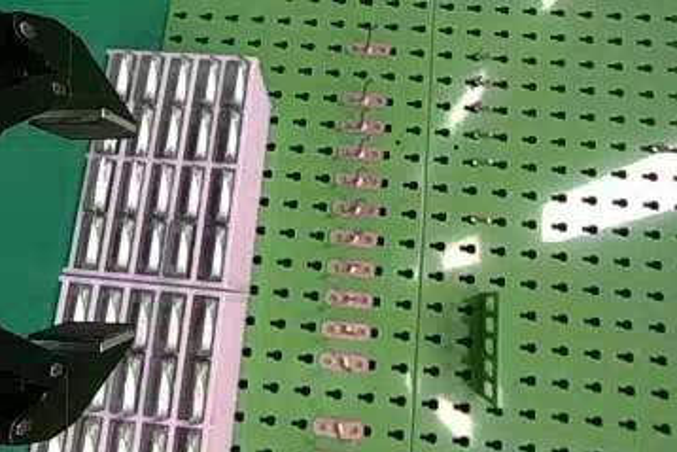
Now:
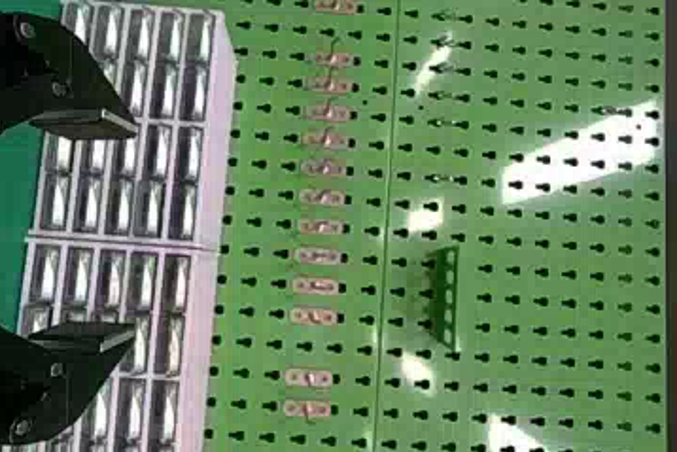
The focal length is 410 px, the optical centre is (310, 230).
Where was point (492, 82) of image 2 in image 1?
[531, 121]
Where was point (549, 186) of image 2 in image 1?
[596, 228]
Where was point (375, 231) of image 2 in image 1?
[409, 274]
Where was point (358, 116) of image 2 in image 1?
[390, 156]
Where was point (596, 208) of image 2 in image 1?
[651, 253]
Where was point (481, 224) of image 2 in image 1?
[522, 268]
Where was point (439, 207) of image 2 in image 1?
[477, 249]
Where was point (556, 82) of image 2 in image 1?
[600, 120]
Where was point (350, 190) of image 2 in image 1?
[383, 231]
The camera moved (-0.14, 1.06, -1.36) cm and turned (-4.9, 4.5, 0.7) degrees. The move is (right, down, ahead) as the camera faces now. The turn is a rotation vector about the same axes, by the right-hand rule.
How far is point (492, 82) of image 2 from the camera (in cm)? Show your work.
In image 1: (531, 121)
Lens distortion: small
With the camera's turn undone = (531, 121) rotated by (4.9, -4.5, -0.7) degrees = (495, 85)
Disparity in x = 495 - 492 = 3 px, too small to triangulate
Depth ~ 72.4 cm
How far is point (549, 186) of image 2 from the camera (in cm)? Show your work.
In image 1: (596, 228)
Lens distortion: small
With the camera's turn undone = (596, 228) rotated by (4.9, -4.5, -0.7) degrees = (551, 191)
Disparity in y = 191 - 186 = 5 px, too small to triangulate
Depth ~ 71.5 cm
